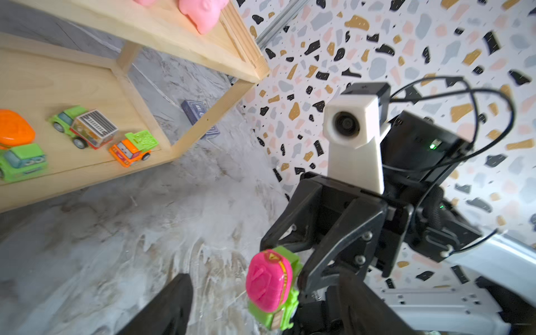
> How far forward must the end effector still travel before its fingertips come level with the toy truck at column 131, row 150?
In the pointing direction, the distance still to close between the jaws and the toy truck at column 131, row 150 is 0.165 metres.
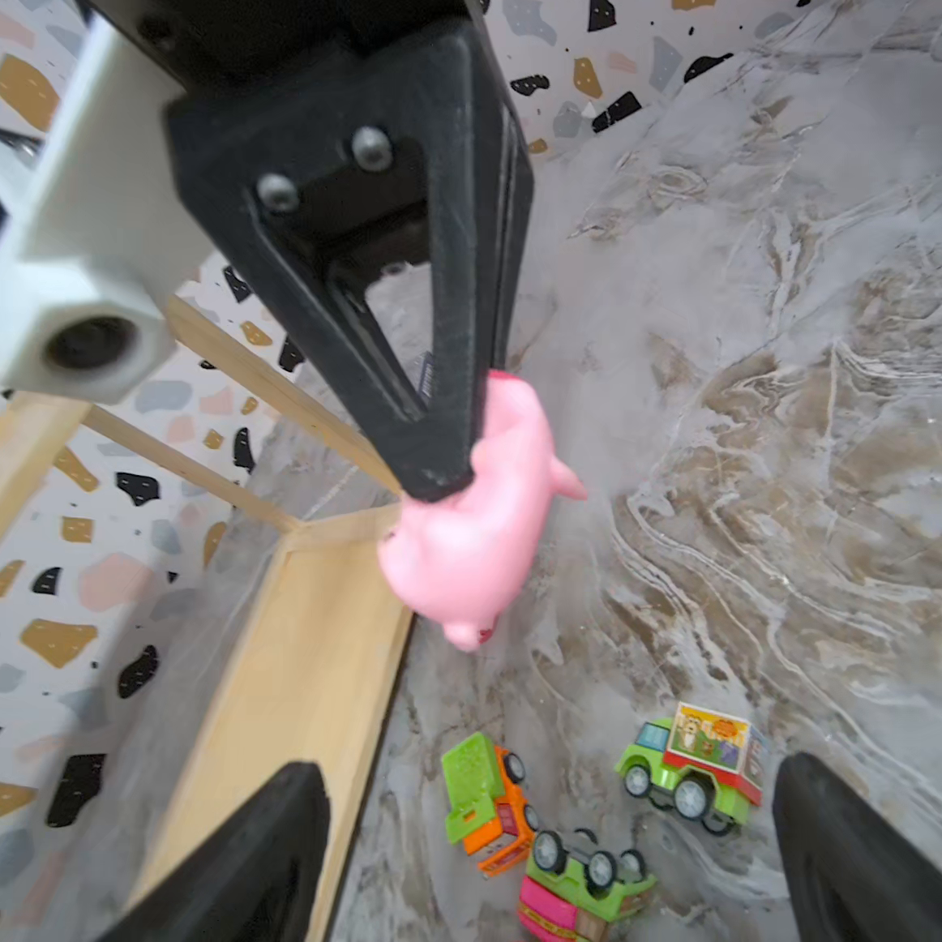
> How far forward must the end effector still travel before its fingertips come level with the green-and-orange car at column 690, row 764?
In the pointing direction, the distance still to close between the jaws and the green-and-orange car at column 690, row 764 is 0.072 metres.
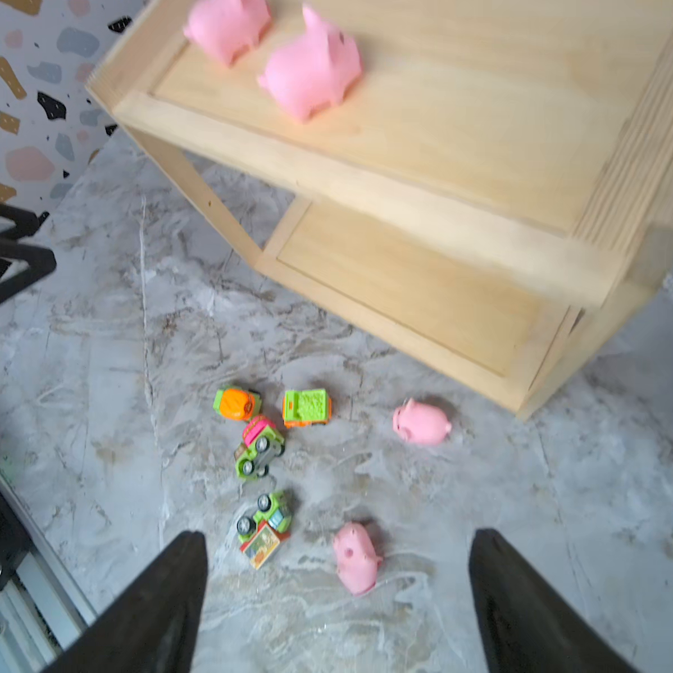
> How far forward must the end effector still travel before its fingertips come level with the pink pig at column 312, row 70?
In the pointing direction, the distance still to close between the jaws and the pink pig at column 312, row 70 is 0.140 metres.
